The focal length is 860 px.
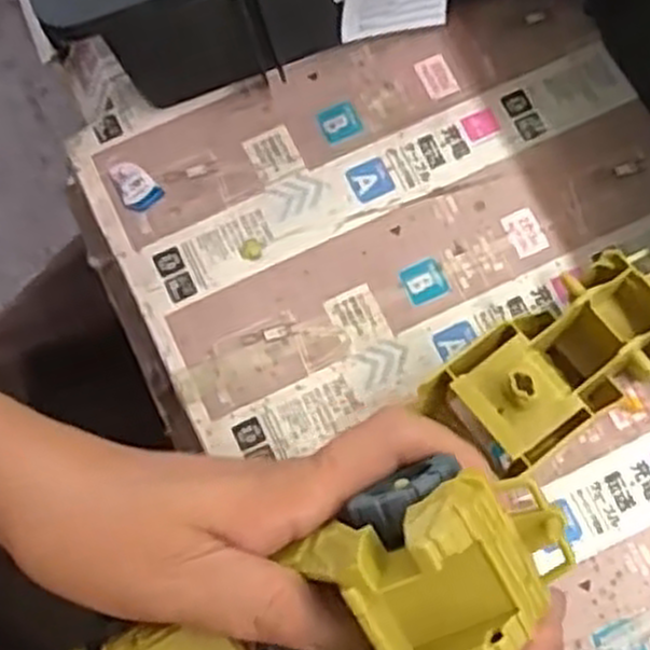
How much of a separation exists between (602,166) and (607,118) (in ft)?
0.09

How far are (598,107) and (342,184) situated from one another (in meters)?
0.14

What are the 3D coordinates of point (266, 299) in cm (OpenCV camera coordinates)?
(-2.6, -1.1, 42.5)

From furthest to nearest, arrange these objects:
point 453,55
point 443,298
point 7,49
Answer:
point 7,49 → point 453,55 → point 443,298

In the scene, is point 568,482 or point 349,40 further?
point 349,40

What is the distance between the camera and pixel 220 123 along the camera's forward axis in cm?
46.5

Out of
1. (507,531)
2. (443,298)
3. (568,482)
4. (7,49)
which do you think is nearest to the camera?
(507,531)

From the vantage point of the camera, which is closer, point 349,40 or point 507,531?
point 507,531

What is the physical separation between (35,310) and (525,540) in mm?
469

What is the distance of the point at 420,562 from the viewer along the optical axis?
23.2 cm

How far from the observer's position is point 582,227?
1.373 feet

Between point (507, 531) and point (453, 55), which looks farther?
point (453, 55)

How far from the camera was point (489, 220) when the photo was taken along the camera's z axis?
1.399 ft

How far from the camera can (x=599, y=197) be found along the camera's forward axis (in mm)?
423

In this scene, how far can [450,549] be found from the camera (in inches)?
9.15

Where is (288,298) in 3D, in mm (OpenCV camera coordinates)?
(-16, -12, 424)

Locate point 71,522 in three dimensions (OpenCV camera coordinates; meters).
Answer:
(-0.074, 0.059, 0.260)

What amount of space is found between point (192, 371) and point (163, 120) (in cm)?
13.6

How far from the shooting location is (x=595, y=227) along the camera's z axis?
418mm

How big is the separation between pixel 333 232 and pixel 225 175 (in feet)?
0.21

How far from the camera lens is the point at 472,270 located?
418 mm

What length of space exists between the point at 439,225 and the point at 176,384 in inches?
5.82

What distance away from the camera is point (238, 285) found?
1.413ft
